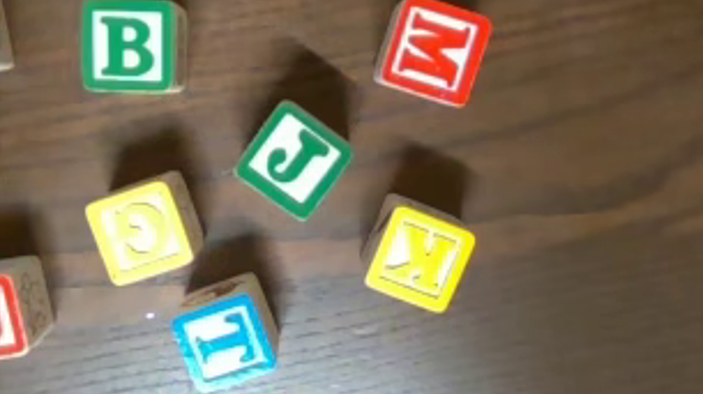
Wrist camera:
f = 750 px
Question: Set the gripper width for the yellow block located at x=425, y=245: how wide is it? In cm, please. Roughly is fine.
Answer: 3 centimeters

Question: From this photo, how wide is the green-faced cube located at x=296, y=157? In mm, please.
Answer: 29 millimeters

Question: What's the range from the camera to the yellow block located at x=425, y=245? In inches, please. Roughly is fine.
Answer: 10 inches

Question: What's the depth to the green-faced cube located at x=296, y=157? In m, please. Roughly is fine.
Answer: 0.25 meters

